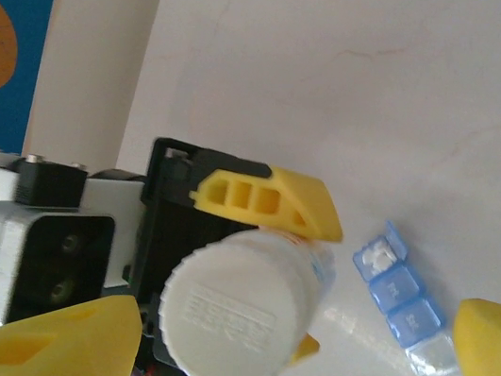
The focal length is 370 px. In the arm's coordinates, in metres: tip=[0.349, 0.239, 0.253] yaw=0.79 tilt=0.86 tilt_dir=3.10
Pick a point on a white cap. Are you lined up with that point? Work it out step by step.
White cap: pixel (233, 312)
Spot straight below the gripper: (489, 257)
Error right in the image ≈ -0.021 m
Error up in the image ≈ -0.002 m
Image right, in the arm's axes = (cos(yaw), sin(yaw)) = (cos(0.79), sin(0.79)) = (0.704, 0.710)
Image up, in the arm's axes = (-sin(yaw), cos(yaw)) = (-0.710, 0.704)
Move = error right × image right + error up × image up = -0.021 × (0.704, 0.710) + (-0.002) × (-0.710, 0.704) = (-0.013, -0.016) m
Target = tip + move = (0.349, 0.239) + (-0.013, -0.016) = (0.336, 0.223) m
Length of the move = √((-0.013)² + (-0.016)²) = 0.021 m
Lined up (within 0.02 m)? 0.021 ≥ 0.02, so no
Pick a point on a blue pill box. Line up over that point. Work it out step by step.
Blue pill box: pixel (418, 319)
Spot straight below the gripper: (489, 257)
Error right in the image ≈ -0.050 m
Error up in the image ≈ -0.049 m
Image right, in the arm's axes = (cos(yaw), sin(yaw)) = (cos(0.79), sin(0.79)) = (0.704, 0.710)
Image up, in the arm's axes = (-sin(yaw), cos(yaw)) = (-0.710, 0.704)
Move = error right × image right + error up × image up = -0.050 × (0.704, 0.710) + (-0.049) × (-0.710, 0.704) = (0.000, -0.070) m
Target = tip + move = (0.349, 0.239) + (0.000, -0.070) = (0.349, 0.169) m
Length of the move = √(0.000² + (-0.070)²) = 0.070 m
Lined up before the move (within 0.02 m)? 0.070 ≥ 0.02, so no
